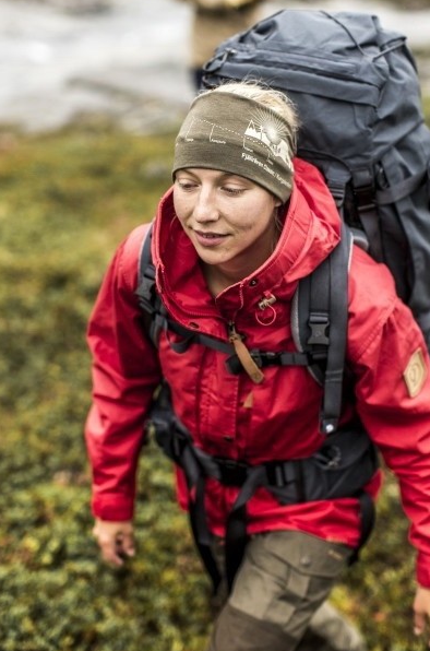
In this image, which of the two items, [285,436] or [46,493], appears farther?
[46,493]

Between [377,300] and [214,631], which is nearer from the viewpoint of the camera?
[377,300]

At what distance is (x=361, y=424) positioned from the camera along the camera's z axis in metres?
4.08

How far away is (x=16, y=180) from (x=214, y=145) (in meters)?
10.8

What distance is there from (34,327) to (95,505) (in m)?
4.84

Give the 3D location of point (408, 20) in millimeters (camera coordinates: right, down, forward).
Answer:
(7759, -12208, 30304)

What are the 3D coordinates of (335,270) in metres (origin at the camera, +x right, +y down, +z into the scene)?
(0.52, -0.24, 3.34)

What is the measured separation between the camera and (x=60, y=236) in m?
11.1

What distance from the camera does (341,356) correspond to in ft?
11.0

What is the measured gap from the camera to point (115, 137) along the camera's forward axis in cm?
1628

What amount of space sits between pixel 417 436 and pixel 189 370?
1.10 metres

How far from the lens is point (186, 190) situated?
10.9ft

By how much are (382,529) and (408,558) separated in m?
0.35

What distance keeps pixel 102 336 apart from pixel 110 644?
7.54 ft

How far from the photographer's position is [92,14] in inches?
1042

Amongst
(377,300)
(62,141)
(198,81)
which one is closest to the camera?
(377,300)

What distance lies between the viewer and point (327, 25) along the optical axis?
3.66m

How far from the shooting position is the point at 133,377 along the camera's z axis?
4169 mm

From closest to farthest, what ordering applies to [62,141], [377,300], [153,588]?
[377,300] → [153,588] → [62,141]

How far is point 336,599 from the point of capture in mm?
5743

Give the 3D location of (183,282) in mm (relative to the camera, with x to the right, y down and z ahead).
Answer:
(-143, -199, 3547)

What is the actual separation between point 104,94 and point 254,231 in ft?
55.2

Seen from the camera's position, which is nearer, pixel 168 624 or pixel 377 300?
pixel 377 300
